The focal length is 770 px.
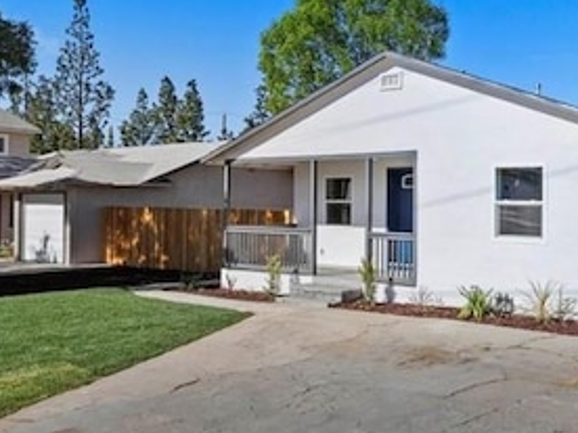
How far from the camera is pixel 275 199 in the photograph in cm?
2457

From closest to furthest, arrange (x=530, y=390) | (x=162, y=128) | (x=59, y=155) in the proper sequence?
(x=530, y=390) < (x=59, y=155) < (x=162, y=128)

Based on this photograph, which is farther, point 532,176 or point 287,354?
point 532,176

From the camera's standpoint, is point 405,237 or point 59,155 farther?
point 59,155

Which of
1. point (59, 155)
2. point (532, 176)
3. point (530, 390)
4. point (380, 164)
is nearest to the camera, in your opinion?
point (530, 390)

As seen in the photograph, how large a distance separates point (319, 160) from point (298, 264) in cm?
220

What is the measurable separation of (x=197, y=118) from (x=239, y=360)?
59.5 m

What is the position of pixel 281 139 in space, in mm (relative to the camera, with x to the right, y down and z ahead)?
(-114, -1645, 16585)

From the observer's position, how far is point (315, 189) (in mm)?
16639

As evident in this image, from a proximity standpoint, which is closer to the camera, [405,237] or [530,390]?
[530,390]

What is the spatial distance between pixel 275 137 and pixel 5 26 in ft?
23.4

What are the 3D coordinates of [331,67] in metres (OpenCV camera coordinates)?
(2.00, -6.78, 35.23)

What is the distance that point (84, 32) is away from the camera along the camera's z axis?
6017 cm

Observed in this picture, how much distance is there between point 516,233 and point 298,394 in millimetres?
6031

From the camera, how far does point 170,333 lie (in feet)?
38.2

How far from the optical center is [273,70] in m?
36.4

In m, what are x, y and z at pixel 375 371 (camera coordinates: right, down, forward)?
(1.01, 1.78, 8.92)

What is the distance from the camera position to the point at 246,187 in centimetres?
2455

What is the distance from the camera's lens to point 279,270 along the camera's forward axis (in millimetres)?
15982

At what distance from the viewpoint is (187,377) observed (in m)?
9.08

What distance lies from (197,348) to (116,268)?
13.3 metres

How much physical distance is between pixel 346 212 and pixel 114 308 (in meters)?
5.45

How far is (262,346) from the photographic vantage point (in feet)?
35.5
